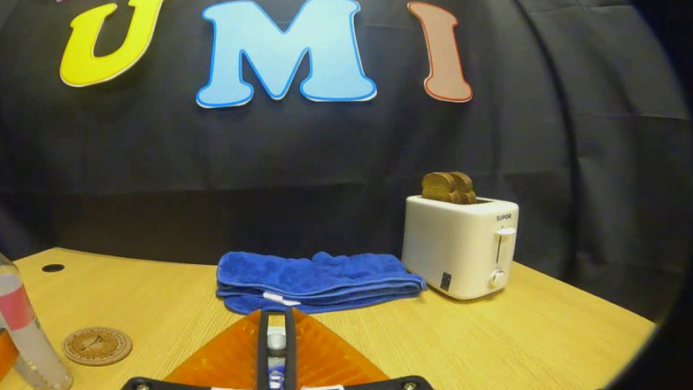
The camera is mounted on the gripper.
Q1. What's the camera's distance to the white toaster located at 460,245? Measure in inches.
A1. 15.9 inches

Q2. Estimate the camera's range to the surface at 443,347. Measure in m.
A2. 0.283 metres

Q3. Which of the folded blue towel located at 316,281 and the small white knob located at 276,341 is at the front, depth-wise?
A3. The small white knob

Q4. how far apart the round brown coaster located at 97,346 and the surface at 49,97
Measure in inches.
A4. 28.4 inches

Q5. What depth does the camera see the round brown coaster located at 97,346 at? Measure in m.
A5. 0.183 metres

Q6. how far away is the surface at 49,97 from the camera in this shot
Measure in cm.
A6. 37.6 centimetres

